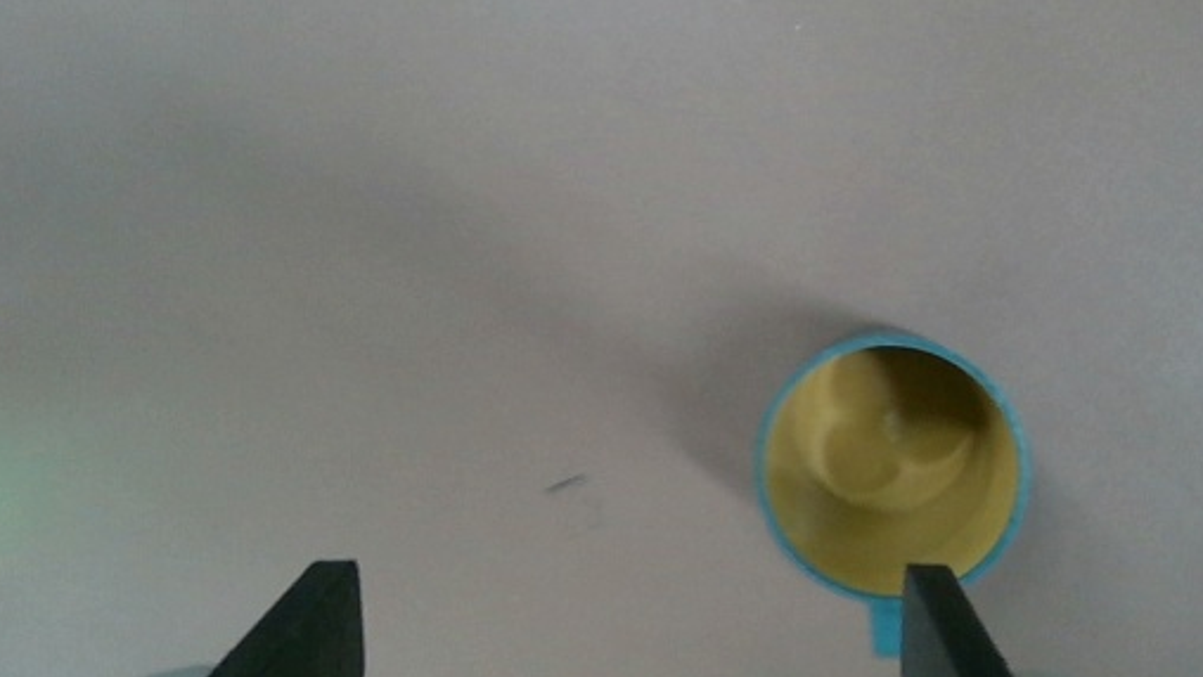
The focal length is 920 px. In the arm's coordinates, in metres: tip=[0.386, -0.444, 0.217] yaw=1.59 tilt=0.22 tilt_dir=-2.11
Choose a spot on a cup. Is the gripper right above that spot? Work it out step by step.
Cup: pixel (889, 448)
Where the gripper would land: (762, 434)
Error right in the picture ≈ 0.051 m
Error up in the picture ≈ -0.006 m
Picture right, in the arm's axes = (cos(yaw), sin(yaw)) = (cos(1.59), sin(1.59)) = (-0.019, 1.000)
Picture up, in the arm's axes = (-sin(yaw), cos(yaw)) = (-1.000, -0.019)
Move = error right × picture right + error up × picture up = 0.051 × (-0.019, 1.000) + (-0.006) × (-1.000, -0.019) = (0.005, 0.051) m
Goal = tip + move = (0.386, -0.444) + (0.005, 0.051) = (0.391, -0.393) m
Distance to move = √(0.005² + 0.051²) = 0.051 m
Lined up (within 0.02 m)? 0.051 ≥ 0.02, so no
